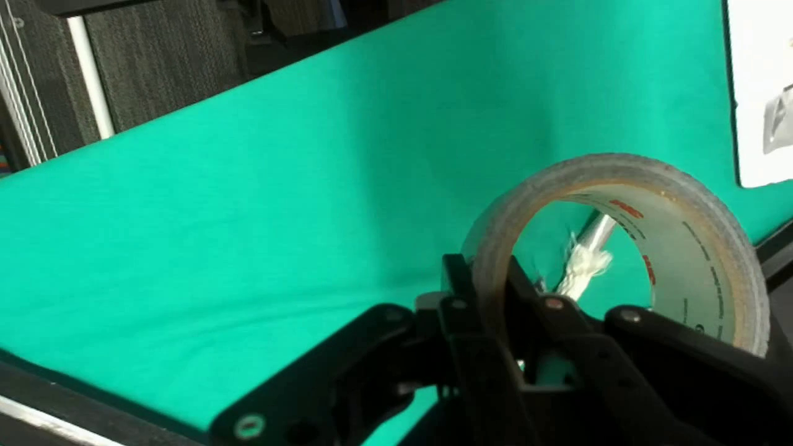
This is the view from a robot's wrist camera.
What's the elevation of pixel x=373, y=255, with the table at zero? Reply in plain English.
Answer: It's 0.0 cm up.
